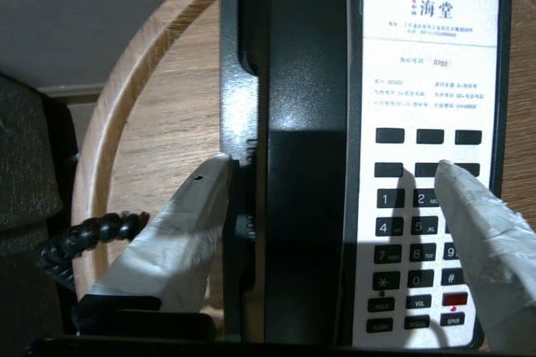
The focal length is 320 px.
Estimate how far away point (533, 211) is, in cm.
24.7
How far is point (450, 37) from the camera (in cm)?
14.0
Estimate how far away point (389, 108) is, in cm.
13.1
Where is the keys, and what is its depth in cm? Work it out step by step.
Position in the image: (417, 228)
Opposite edges: (411, 225), (437, 225)
Size in the image = 437 − 411 = 26 px
True size ≈ 1.0 cm
Depth = focal length × true size ÷ size in the image = 320 × 1.0 ÷ 26 = 12.3 cm
